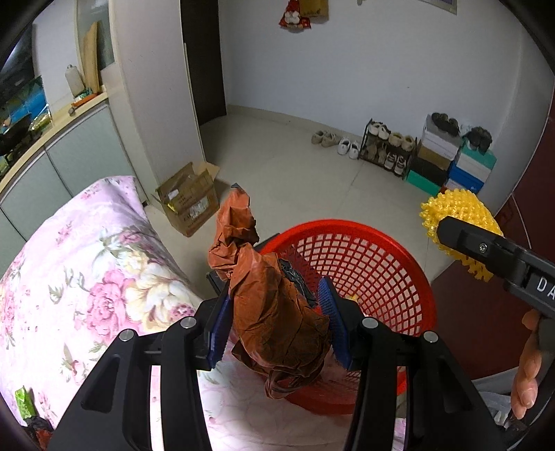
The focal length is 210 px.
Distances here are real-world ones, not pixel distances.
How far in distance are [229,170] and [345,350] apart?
4.741 feet

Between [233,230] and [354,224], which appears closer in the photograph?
[233,230]

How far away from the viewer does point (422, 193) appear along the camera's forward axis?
130.2cm

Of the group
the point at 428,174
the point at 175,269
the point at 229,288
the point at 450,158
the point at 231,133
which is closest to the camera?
the point at 229,288

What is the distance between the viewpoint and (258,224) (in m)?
1.10

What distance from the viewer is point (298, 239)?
0.24 metres

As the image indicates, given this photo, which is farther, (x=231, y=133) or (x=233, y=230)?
(x=231, y=133)

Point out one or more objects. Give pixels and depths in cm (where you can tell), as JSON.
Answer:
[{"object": "floral bedding", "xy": [87, 278]}, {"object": "crumpled brown plastic bag", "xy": [274, 312], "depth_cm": 8.4}, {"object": "red mesh basket", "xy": [375, 264]}]

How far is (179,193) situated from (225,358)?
91.9cm

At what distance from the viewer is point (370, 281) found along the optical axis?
27.4cm

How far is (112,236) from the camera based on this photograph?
0.669 feet

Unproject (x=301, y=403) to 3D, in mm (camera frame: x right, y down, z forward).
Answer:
(18, 131, 122)

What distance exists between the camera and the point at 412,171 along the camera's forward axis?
128.9 centimetres

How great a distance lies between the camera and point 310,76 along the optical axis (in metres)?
1.43

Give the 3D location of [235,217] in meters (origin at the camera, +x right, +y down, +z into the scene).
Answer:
(-0.020, -0.006, 0.102)

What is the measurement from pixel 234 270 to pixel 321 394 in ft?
0.49

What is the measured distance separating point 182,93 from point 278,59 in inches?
46.43

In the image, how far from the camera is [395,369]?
4.7cm
